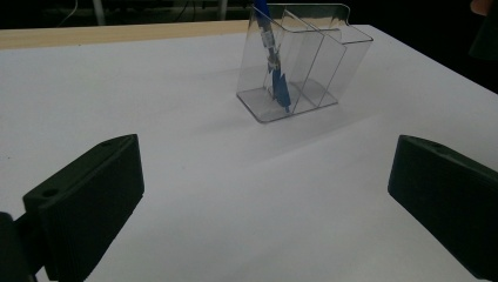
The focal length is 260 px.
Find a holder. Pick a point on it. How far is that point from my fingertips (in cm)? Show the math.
Where the fingertips would meet: pixel (271, 145), depth ≈ 11.2 cm
Holder: pixel (311, 75), depth ≈ 26.2 cm
Forward = object depth − fingertip depth = 26.2 − 11.2 = 15.0 cm
Right of the fingertips ≈ 5.5 cm
Down from the fingertips ≈ -6.9 cm
Straight-line distance = √(forward² + right² + down²) = √(15.0² + 5.5² + (-6.9)²) = 17.4 cm
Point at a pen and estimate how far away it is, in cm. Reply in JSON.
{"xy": [276, 71], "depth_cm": 23.5}
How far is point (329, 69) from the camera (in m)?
0.269
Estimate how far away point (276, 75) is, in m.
0.239
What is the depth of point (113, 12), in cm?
174.7
